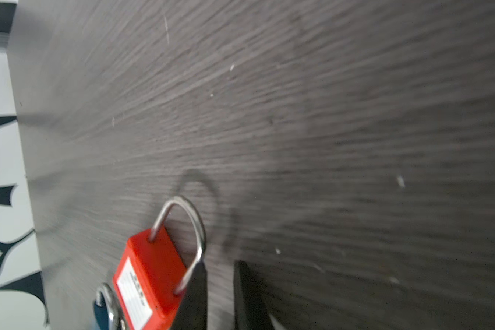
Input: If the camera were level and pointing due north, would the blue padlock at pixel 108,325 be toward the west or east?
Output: West
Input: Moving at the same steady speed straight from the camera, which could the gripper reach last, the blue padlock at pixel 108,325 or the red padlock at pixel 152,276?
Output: The blue padlock
